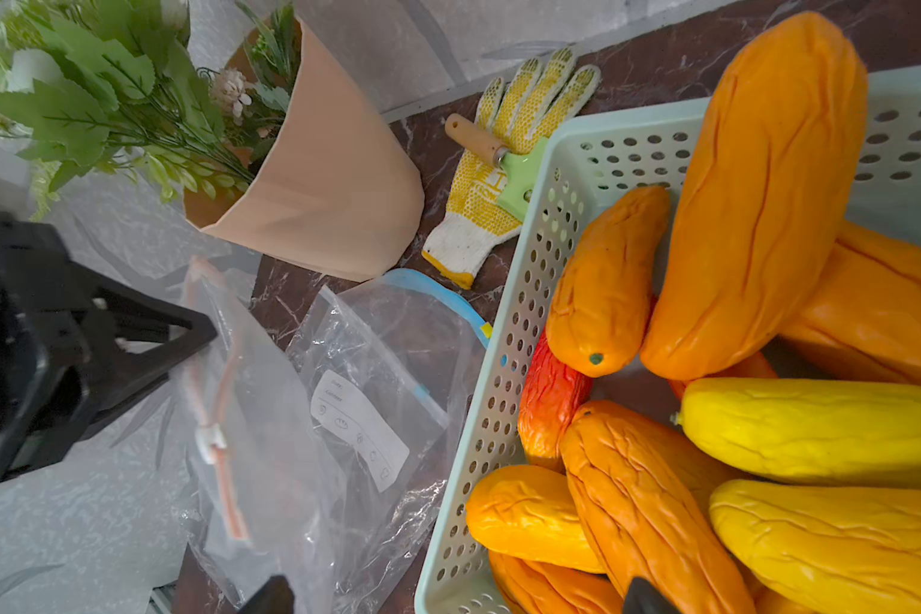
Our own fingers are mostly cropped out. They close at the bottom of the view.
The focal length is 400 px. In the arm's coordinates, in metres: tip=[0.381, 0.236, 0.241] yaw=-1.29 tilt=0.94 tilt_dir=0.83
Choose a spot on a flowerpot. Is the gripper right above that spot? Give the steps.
Flowerpot: at (329, 211)
Going straight down, the gripper lands at: (615, 540)
Offset right in the image ~ -0.218 m
Offset up in the image ~ 0.250 m
Image right, in the arm's axes = (cos(yaw), sin(yaw)) = (cos(-1.29), sin(-1.29)) = (0.277, -0.961)
Image up, in the arm's axes = (-sin(yaw), cos(yaw)) = (0.961, 0.277)
Move = offset right * image right + offset up * image up = -0.218 * (0.277, -0.961) + 0.250 * (0.961, 0.277) = (0.180, 0.279) m
New position = tip + move = (0.381, 0.236) + (0.180, 0.279) = (0.561, 0.515) m
Distance to move = sqrt(0.180**2 + 0.279**2) = 0.332 m
Lined up (within 0.02 m)? 0.332 >= 0.02, so no
